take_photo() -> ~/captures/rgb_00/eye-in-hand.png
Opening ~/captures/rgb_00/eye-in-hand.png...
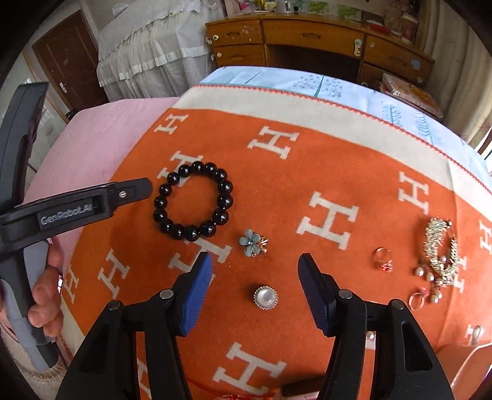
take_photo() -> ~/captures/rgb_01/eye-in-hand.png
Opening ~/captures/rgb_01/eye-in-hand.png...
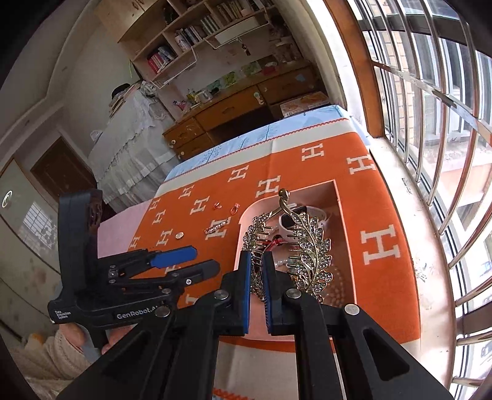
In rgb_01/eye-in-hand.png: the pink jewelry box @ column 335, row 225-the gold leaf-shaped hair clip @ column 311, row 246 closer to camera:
the gold leaf-shaped hair clip
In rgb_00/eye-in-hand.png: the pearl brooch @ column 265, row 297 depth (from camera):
13.5 centimetres
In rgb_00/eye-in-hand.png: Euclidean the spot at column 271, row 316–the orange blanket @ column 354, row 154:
18.4 centimetres
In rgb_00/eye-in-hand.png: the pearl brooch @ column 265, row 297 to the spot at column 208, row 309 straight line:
4.9 centimetres
